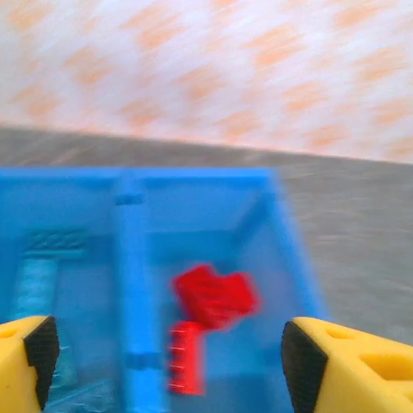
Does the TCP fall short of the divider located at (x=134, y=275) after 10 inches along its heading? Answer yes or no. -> no
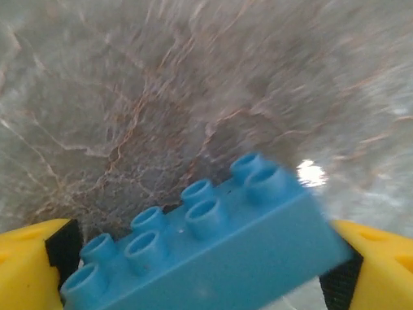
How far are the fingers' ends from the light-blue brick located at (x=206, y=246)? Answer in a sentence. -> The light-blue brick located at (x=206, y=246) is 1.1 inches away.
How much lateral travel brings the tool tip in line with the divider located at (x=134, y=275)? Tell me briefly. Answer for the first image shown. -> Approximately 1.1 inches left.
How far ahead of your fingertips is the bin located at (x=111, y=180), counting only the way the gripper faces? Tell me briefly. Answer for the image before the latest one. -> Approximately 8.9 inches.
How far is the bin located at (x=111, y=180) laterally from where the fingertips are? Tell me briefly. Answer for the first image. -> About 2.2 inches left, I think.
